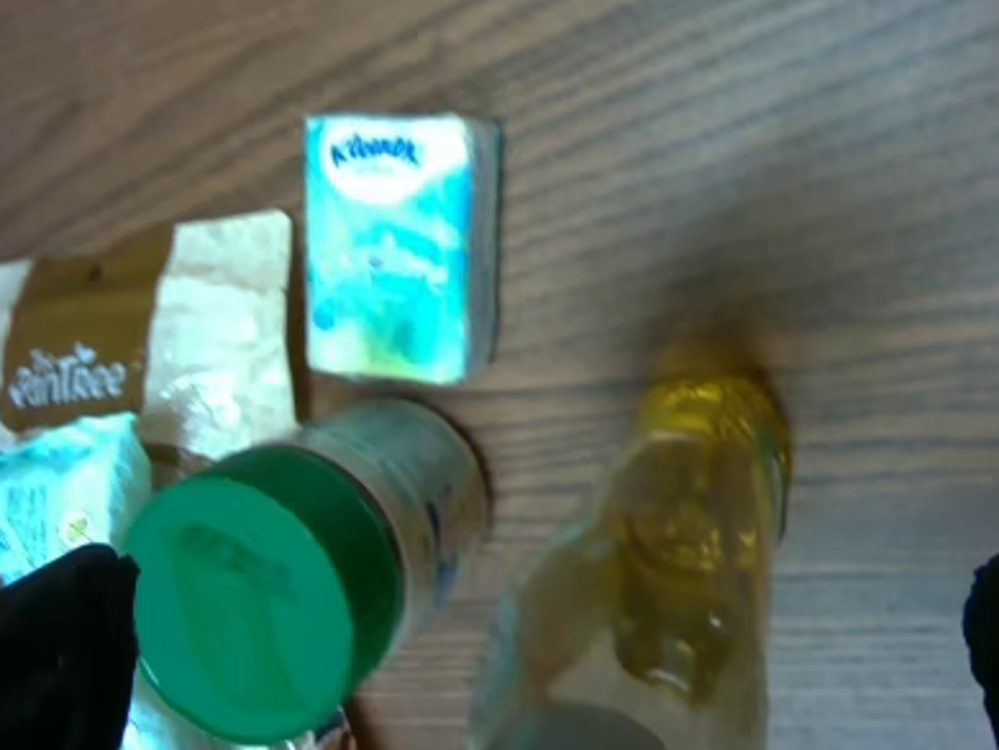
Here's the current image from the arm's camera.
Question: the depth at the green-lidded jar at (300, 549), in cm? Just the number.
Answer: 18.4

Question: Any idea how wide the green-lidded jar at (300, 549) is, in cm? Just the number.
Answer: 6.0

